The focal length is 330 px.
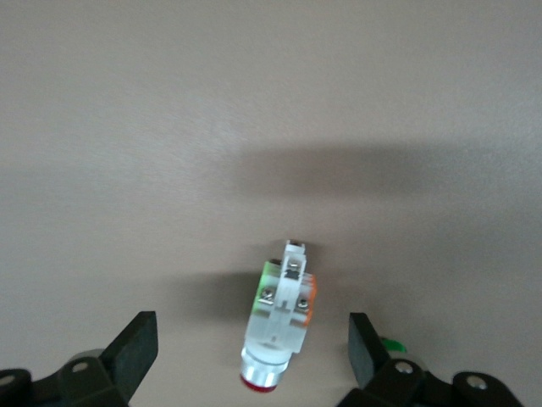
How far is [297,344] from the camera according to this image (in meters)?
0.170

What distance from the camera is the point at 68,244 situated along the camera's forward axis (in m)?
0.208

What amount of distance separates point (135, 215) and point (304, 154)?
0.111m

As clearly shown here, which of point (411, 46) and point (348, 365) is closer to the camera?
point (411, 46)

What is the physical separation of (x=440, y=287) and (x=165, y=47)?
21.7 cm

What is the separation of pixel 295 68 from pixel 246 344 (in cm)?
15.6

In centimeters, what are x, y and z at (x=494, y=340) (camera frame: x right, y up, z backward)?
(13.7, -8.3, -20.1)

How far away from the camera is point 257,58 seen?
0.615 feet

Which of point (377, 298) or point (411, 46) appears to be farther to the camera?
point (377, 298)

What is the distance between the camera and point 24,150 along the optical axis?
202mm

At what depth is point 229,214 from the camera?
7.88 inches

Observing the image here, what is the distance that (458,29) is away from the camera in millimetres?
179

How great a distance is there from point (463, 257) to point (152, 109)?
20.6 centimetres

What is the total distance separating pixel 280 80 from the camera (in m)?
0.188

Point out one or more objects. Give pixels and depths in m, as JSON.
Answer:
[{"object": "red button", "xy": [279, 318], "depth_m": 0.170}]

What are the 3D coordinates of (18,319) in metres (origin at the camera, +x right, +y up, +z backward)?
(-0.170, -0.075, -0.217)

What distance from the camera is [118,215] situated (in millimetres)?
204
